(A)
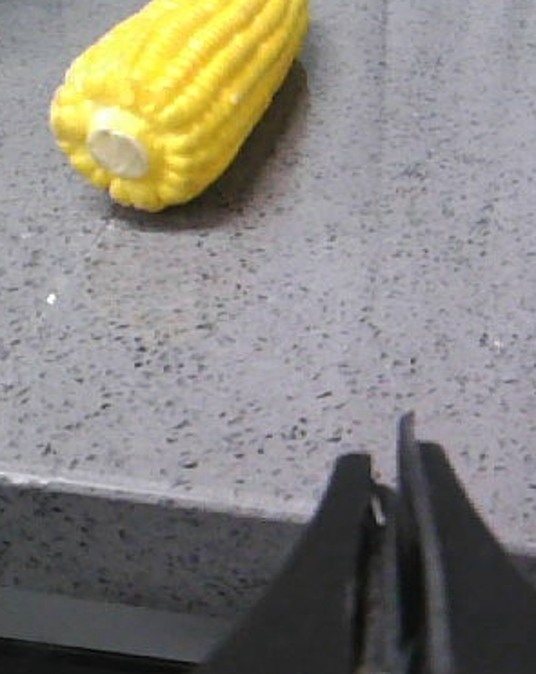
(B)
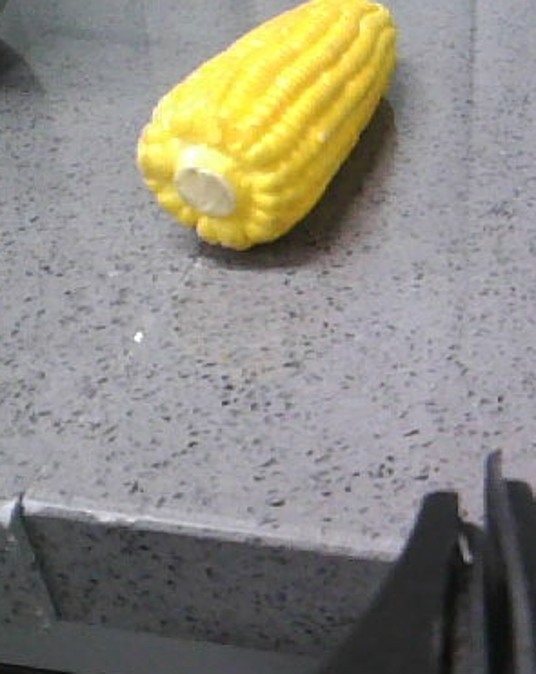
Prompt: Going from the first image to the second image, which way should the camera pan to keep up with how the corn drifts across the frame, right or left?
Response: right

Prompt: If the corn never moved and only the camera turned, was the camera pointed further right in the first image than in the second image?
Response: yes

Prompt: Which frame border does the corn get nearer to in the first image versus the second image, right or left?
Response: left

